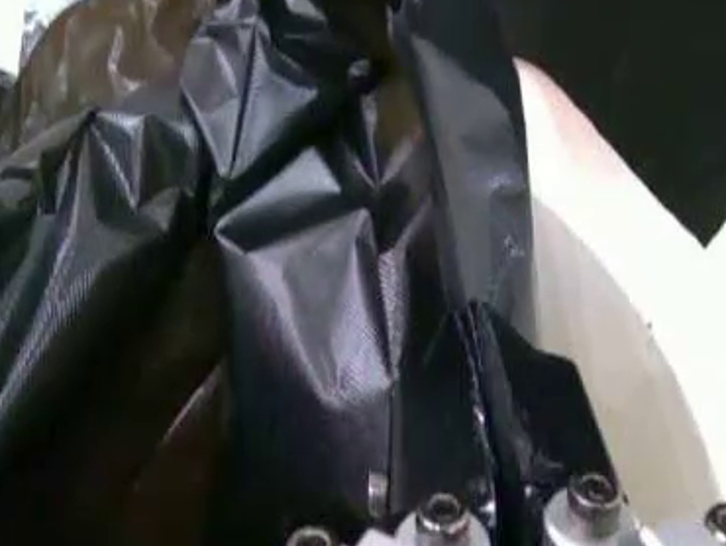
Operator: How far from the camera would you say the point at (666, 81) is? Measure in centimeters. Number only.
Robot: 33.5
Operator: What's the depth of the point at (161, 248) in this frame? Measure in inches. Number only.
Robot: 7.9
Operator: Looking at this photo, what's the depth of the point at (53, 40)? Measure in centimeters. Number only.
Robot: 23.0
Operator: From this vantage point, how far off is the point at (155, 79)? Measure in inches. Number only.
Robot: 8.5
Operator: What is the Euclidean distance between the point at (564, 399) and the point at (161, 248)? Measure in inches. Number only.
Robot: 5.3
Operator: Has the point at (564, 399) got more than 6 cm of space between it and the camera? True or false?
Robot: True.
